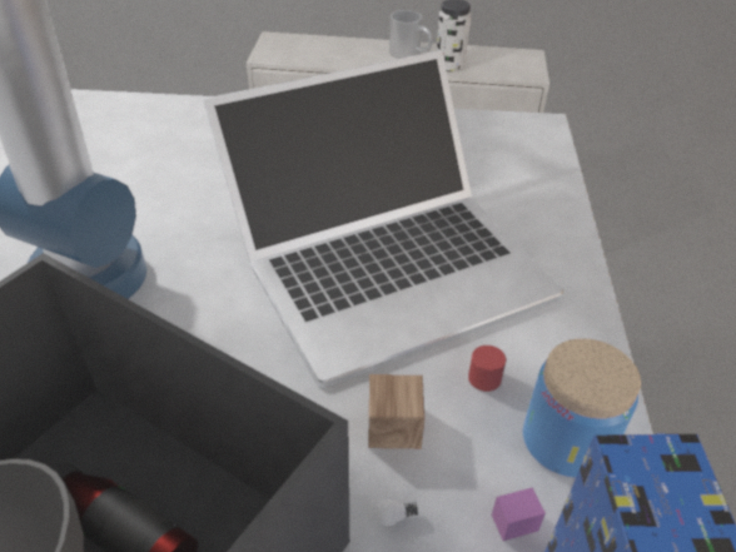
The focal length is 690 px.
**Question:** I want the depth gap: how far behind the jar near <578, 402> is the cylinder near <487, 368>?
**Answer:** 113 millimetres.

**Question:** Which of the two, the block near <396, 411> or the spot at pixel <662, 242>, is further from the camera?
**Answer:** The spot at pixel <662, 242> sits farther back.

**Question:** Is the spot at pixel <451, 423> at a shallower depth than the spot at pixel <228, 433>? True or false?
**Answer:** false

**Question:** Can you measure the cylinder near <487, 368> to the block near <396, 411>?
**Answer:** Around 111 millimetres.

